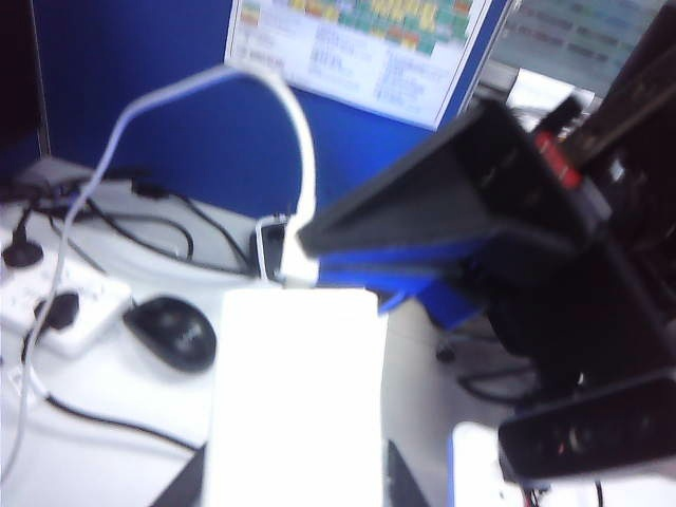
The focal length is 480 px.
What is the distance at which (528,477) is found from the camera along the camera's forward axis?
0.17 meters

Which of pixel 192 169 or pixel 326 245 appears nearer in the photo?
pixel 326 245

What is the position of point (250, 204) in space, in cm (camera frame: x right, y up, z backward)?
(-15.8, 8.3, -78.6)

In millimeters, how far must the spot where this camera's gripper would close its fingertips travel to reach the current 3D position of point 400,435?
1500

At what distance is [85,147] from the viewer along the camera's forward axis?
77.9 cm

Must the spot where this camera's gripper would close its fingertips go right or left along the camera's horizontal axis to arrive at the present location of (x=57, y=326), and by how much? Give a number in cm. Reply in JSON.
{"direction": "left", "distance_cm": 26.3}

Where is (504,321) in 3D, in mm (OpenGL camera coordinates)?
(63, -27, -193)

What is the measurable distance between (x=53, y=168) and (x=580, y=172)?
82.9 centimetres

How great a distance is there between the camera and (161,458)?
1.389 feet

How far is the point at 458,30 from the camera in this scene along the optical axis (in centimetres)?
58.3

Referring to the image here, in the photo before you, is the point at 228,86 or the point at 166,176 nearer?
the point at 228,86

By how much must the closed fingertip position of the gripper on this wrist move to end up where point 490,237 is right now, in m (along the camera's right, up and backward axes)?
(0.053, 0.043, -0.052)

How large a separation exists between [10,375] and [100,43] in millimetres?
480

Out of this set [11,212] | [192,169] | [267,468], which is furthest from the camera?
[192,169]

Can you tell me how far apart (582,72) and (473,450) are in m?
1.78

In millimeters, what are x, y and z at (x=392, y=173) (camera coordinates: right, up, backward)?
(14, 26, -152)

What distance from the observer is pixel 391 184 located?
0.15 metres

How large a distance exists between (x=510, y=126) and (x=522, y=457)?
0.379ft

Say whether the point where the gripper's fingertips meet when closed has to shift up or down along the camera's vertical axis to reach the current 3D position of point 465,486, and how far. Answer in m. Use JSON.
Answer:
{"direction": "down", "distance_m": 0.223}

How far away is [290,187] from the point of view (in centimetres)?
75.4

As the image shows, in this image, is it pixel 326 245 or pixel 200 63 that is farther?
pixel 200 63

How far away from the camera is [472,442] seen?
0.59 metres

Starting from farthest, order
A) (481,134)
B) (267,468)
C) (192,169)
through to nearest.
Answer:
(192,169) → (481,134) → (267,468)

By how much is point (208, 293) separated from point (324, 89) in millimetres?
313

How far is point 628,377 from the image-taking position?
0.15 metres

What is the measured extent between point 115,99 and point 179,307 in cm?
39.9

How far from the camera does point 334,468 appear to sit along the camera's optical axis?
8.0 cm
